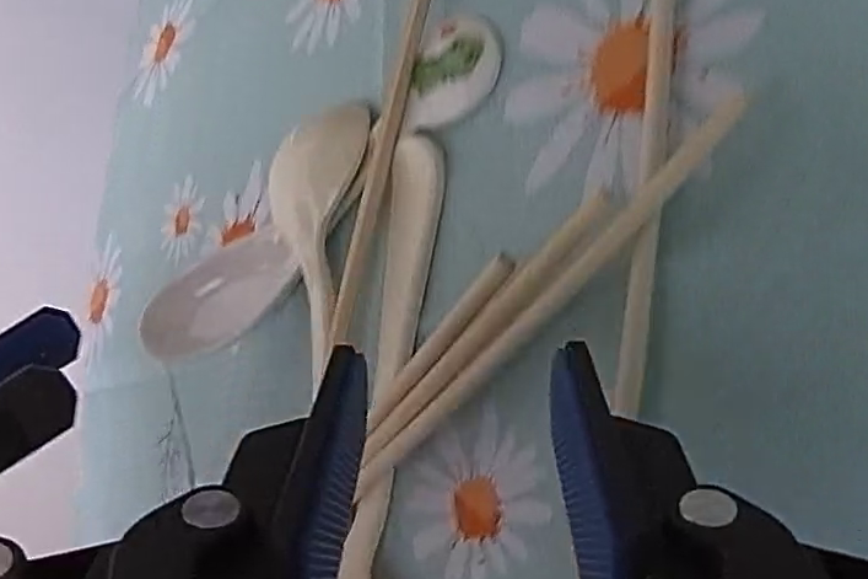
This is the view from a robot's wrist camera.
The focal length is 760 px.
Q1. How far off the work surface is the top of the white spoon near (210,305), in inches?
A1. about 1.2 inches

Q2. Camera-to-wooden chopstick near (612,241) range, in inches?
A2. about 6.0 inches

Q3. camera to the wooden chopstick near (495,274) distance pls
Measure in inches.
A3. about 6.7 inches

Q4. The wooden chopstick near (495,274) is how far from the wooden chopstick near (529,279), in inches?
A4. about 0.4 inches

